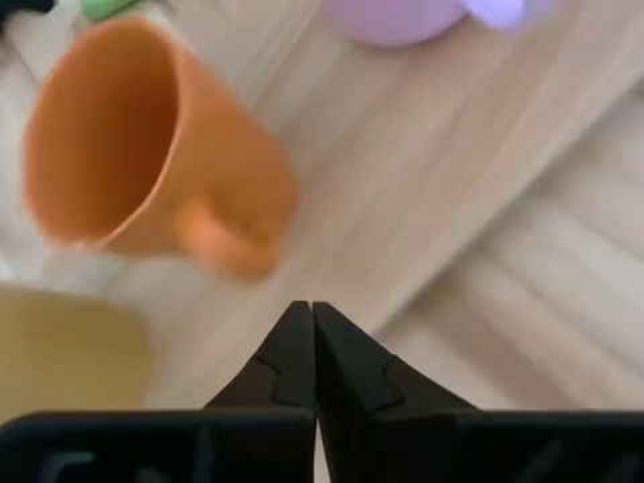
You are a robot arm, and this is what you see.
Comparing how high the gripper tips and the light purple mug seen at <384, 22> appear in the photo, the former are lower.
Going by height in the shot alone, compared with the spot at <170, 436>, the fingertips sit higher.
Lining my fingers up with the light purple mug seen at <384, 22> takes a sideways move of 0.037 metres to the right.
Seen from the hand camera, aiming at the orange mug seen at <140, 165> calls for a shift up.
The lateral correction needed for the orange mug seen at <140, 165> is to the left.
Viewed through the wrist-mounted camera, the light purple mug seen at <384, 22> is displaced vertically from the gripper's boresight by 0.081 metres up.
